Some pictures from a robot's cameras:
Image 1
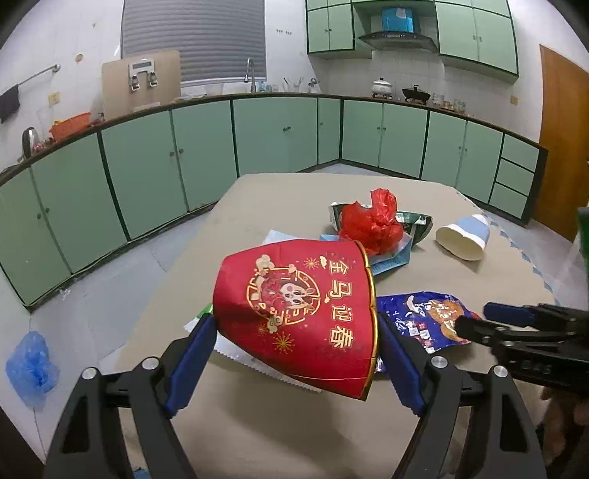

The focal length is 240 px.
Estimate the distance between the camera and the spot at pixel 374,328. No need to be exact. About 0.10 m
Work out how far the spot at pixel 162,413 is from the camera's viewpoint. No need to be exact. About 0.05 m
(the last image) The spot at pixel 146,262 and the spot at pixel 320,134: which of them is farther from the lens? The spot at pixel 320,134
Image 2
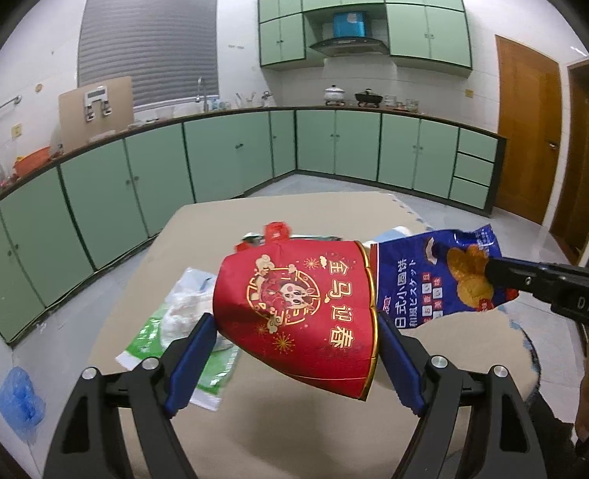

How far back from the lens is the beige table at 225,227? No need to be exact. About 0.45 m
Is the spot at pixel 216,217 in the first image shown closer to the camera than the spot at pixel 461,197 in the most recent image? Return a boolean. True
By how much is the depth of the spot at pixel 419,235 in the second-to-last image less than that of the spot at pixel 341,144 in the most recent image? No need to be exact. 1.87 m
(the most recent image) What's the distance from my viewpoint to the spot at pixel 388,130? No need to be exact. About 1.83 m
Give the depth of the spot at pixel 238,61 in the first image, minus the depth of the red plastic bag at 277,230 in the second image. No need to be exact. 1.40 m
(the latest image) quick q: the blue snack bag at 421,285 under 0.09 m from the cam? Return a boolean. False
